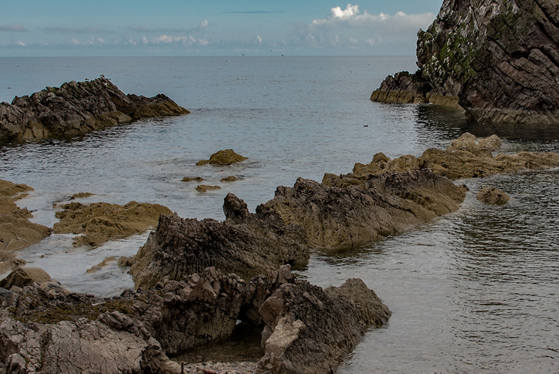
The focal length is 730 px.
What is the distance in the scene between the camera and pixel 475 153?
46.5 meters

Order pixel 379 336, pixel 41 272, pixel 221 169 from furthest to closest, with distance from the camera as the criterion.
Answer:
pixel 221 169
pixel 41 272
pixel 379 336

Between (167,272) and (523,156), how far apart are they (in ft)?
95.8

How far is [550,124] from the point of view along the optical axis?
6825 cm

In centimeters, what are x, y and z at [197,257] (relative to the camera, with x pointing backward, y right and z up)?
(-2271, -240, -210)

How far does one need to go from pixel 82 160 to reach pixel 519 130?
3763cm

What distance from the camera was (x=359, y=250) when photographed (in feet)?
87.7

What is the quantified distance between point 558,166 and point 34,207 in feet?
96.7

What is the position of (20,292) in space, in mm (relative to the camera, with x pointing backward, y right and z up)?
(-18684, -6157, -2498)

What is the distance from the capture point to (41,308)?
18090 mm

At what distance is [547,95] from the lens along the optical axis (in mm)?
71755

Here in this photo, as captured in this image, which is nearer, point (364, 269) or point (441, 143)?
point (364, 269)

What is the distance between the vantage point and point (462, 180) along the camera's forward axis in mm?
39564

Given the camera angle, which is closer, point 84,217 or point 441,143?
point 84,217

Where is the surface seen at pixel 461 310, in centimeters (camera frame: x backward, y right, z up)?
(-2004, 504, -339)

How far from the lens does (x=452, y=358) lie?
55.5ft

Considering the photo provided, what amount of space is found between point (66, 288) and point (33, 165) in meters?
28.7

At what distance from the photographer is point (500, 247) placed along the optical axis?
26310 millimetres

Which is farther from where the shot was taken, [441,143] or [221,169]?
[441,143]

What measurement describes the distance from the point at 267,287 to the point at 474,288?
21.6 feet

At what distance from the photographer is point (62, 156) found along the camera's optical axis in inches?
2118

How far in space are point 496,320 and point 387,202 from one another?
11575 millimetres

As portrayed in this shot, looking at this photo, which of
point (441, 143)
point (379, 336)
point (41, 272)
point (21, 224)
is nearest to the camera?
point (379, 336)
